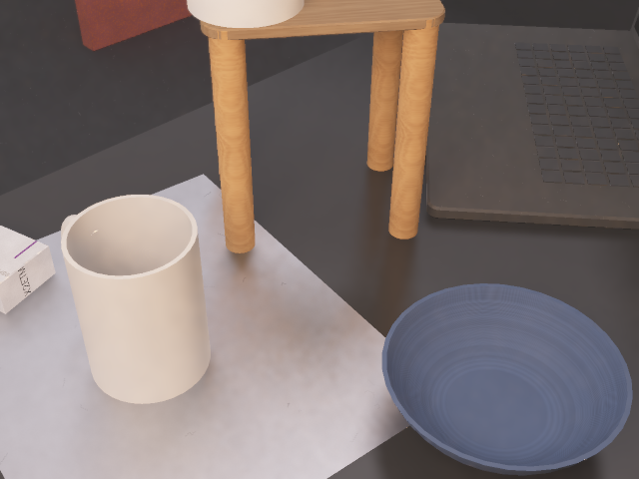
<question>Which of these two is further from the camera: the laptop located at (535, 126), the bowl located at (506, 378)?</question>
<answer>The laptop.</answer>
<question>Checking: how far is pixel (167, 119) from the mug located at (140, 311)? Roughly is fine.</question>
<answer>83 inches.</answer>
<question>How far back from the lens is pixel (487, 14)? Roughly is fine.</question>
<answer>40 inches.</answer>
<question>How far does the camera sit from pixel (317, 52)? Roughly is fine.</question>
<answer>113 inches.</answer>
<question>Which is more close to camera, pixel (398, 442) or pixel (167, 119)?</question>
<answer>Pixel (398, 442).</answer>
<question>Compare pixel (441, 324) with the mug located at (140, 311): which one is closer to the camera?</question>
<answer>The mug located at (140, 311).</answer>
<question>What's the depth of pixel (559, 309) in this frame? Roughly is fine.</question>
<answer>23 inches.</answer>
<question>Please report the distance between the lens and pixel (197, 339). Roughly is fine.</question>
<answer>22 inches.</answer>
